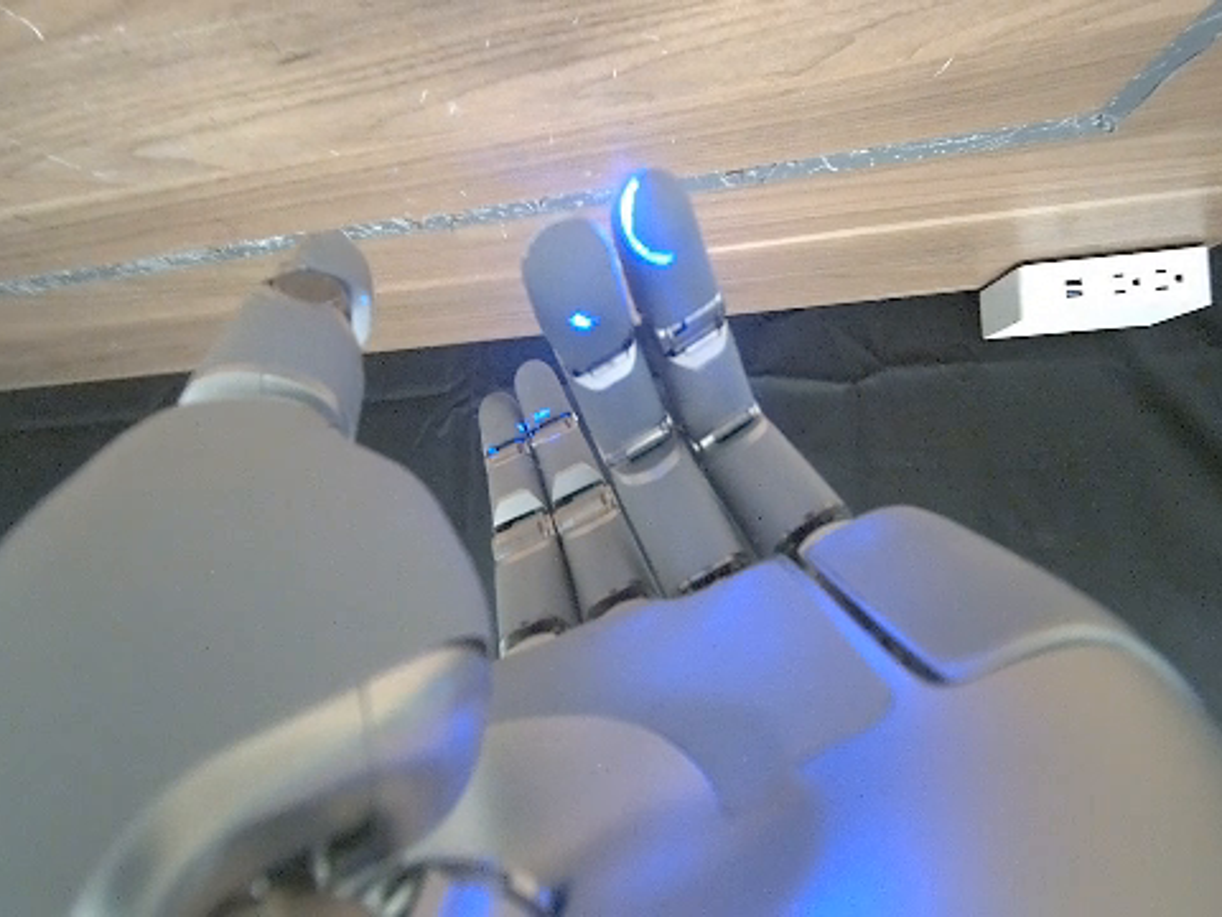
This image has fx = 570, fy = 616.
Prompt: depth from camera for the white power strip near (1101, 286)
(in inches)
Response: 18.0 inches

Prompt: Before I do anything, I need to know how wide the white power strip near (1101, 286) is. (in inches)
Response: 2.4 inches

